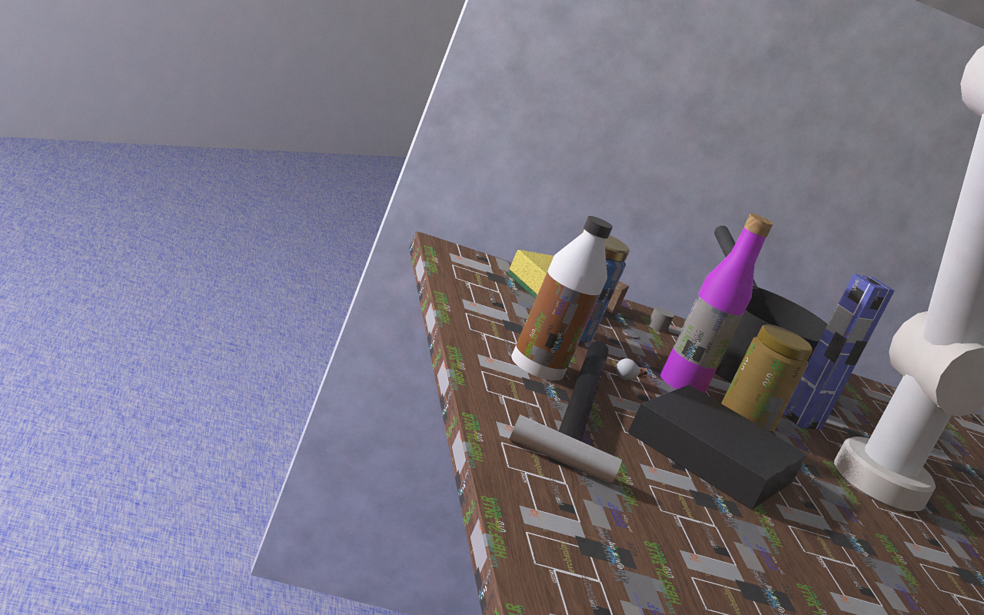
- Measure how far the hammer at pixel (x=573, y=425) and the box at pixel (x=717, y=445) are from each other.
- approximately 0.6 feet
- Measure how far the bottle at pixel (x=716, y=311) and the jar at pixel (x=768, y=376) are from each other.
- approximately 0.3 feet
- Measure how far point (x=825, y=317) and point (x=788, y=547) are from each other.
- approximately 3.1 feet
- Measure how far point (x=768, y=94) and point (x=55, y=530) are from each other.
- approximately 4.4 feet
- Measure how far point (x=528, y=259) and point (x=61, y=353) are from each other.
- approximately 4.4 feet
- Is the bottle at pixel (x=716, y=311) nearer the camera than the hammer at pixel (x=573, y=425), or is it the reverse?
- the hammer
- Camera-to-box at pixel (x=717, y=445) range?
- approximately 4.6 feet
- Quick one: depth of the jar at pixel (x=768, y=376)?
- approximately 5.2 feet
